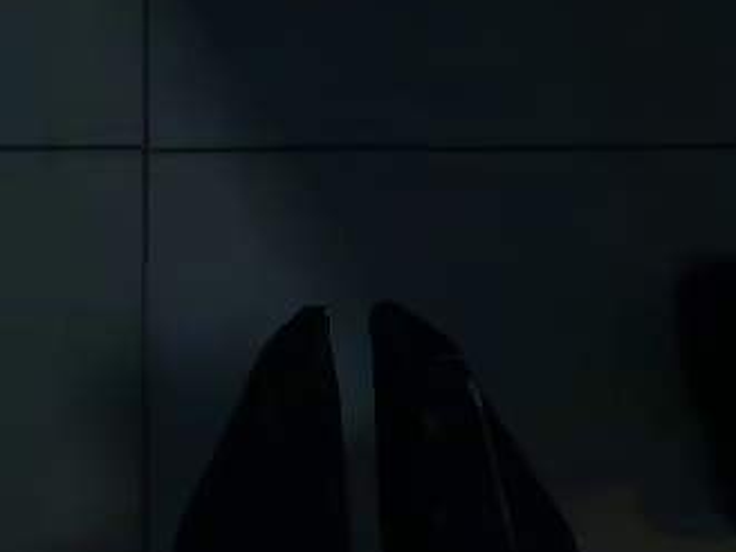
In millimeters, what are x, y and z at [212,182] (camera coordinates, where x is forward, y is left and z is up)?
(654, 116, 69)

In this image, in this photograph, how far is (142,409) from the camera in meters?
0.654

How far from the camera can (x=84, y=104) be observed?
65.5 cm

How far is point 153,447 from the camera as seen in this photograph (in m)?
0.655

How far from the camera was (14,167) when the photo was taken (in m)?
0.655

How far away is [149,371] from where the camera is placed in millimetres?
653

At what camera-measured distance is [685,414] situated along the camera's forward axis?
0.660 m

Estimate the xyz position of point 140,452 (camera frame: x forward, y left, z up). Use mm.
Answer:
(655, 168, -129)

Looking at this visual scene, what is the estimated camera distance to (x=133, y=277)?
25.66 inches

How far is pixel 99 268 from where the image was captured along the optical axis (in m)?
0.652

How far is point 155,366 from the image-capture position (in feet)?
2.141

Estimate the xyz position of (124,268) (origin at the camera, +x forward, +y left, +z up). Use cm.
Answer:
(65.2, 18.0, 0.6)
